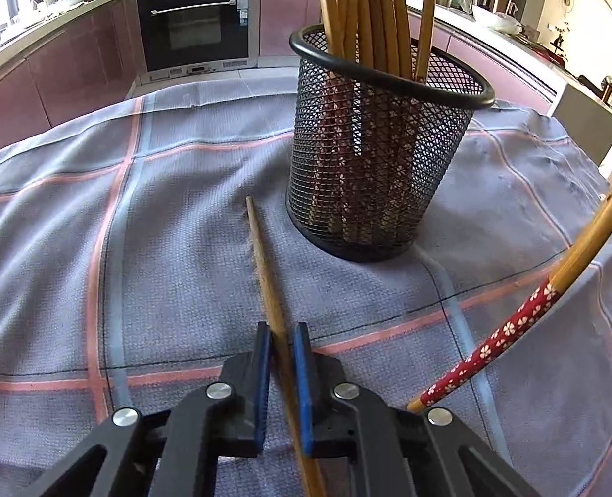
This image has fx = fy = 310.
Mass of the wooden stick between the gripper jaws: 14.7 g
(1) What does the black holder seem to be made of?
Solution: Metal mesh
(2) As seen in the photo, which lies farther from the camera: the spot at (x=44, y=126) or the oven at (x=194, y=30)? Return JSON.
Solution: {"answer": "oven at (x=194, y=30)"}
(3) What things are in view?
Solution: A black mesh holder with wooden sticks, a stick between gripper jaws, a patterned red stick, a checked cloth and an oven.
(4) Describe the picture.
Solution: A black gripper is positioned around a thin wooden stick on a grey-blue checked cloth, with a mesh holder of sticks nearby and a kitchen behind.
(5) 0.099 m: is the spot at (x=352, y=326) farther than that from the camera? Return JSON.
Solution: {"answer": true}
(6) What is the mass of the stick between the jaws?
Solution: 14.7 g
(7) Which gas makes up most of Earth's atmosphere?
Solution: Nitrogen
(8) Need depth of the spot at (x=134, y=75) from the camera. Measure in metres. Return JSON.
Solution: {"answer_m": 1.705}
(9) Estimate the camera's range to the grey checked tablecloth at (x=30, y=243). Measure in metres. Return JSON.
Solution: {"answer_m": 0.131}
